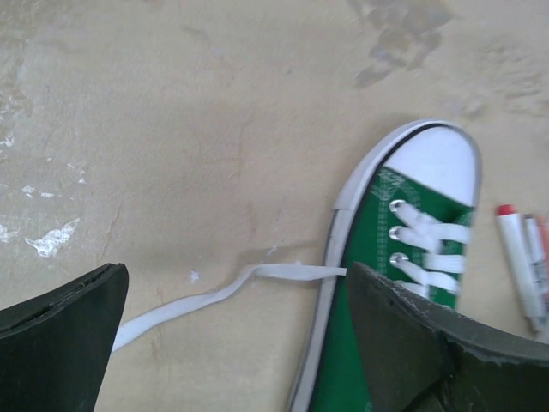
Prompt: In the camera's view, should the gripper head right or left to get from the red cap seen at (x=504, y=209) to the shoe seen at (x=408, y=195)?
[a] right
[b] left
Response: [b]

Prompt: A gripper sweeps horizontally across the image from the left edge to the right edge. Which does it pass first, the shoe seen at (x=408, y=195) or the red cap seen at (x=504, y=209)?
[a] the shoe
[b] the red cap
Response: [a]

